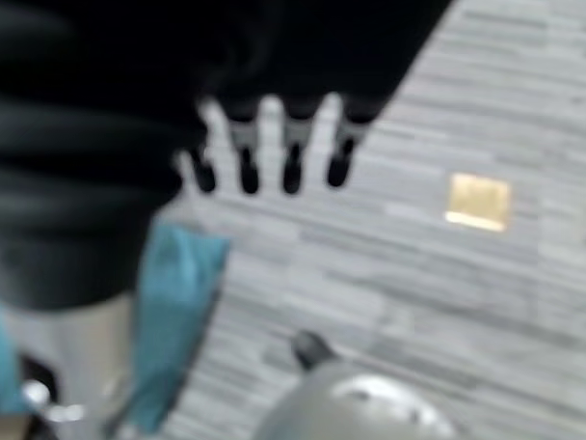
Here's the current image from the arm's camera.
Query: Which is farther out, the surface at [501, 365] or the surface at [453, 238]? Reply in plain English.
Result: Comparing how far the surface at [501, 365] and the surface at [453, 238] are from the camera, the farther is the surface at [453, 238].
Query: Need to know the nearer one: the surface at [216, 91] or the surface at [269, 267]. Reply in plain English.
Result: For the surface at [216, 91] versus the surface at [269, 267], closer to the camera is the surface at [216, 91].
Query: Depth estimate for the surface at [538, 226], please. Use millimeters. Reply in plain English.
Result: The camera depth at the surface at [538, 226] is 620 millimetres.
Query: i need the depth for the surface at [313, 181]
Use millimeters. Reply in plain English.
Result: From the lens, the surface at [313, 181] is about 674 millimetres away.
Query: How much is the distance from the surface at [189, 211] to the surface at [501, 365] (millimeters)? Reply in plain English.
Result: The Euclidean distance from the surface at [189, 211] to the surface at [501, 365] measures 655 millimetres.
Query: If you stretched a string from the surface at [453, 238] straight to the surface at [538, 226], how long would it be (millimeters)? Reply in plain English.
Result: The surface at [538, 226] lies at a distance from the surface at [453, 238] of about 163 millimetres.
